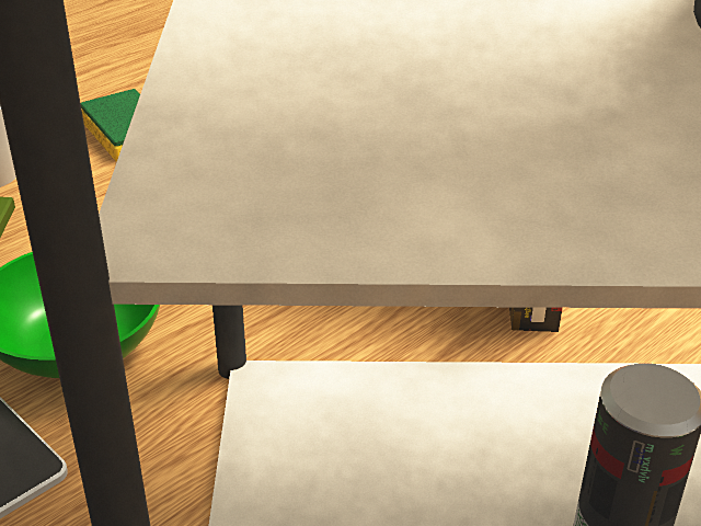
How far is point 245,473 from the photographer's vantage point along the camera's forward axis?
0.667m

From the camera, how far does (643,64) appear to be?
1.459 ft

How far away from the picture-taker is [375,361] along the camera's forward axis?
30.13 inches

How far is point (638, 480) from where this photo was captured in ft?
1.763

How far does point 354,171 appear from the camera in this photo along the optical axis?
375mm

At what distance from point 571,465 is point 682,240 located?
0.361 meters

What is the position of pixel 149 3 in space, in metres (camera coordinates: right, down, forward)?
(-0.244, -0.314, 1.277)

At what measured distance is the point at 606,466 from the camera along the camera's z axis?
1.792 ft

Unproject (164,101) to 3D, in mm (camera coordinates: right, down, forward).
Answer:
(-73, -64, 416)

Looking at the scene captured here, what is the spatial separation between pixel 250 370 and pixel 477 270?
0.436 m

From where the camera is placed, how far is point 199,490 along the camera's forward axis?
2.188 ft

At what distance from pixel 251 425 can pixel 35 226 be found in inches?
16.50

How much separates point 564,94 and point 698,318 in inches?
17.26

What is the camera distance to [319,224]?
0.348 meters

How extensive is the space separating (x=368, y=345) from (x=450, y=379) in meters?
0.073

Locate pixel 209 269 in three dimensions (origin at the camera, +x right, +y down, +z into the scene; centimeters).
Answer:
(-4.4, 0.2, 32.8)

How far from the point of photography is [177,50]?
0.452m

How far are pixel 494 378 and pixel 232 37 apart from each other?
14.29 inches
